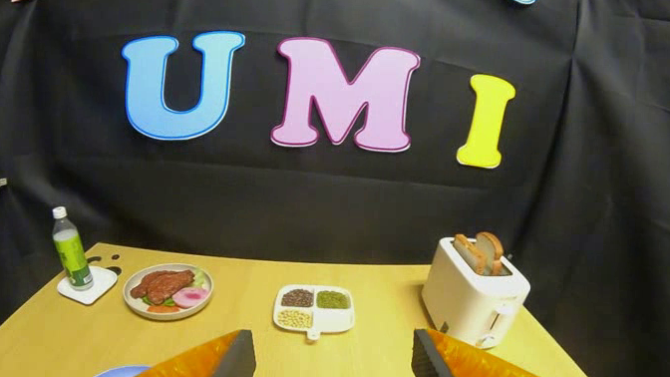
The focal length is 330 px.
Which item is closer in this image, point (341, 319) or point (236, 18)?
point (341, 319)

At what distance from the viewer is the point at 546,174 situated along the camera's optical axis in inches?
35.00

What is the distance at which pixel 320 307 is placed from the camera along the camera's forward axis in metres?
0.602

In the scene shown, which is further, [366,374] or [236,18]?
[236,18]

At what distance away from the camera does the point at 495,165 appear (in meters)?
0.815

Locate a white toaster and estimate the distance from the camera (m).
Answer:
(474, 296), 0.449 m

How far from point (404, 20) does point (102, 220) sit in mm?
1020

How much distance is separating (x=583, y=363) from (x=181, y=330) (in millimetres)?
1086

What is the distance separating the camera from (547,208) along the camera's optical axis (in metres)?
0.878

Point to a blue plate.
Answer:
(118, 376)

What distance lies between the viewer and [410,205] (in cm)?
82.1

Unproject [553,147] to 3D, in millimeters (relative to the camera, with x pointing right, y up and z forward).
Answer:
(686, 162, 859)

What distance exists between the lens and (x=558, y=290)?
0.794m

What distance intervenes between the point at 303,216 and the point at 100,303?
1.778 ft

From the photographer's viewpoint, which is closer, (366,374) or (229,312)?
(366,374)

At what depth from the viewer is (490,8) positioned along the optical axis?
0.699m

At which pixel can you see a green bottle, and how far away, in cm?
[71,247], 51.0 cm

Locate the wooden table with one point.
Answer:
(372,353)

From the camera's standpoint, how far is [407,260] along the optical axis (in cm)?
86.4

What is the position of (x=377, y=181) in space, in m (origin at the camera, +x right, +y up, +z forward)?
(0.103, 0.022, 0.795)

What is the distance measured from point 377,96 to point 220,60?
0.383m
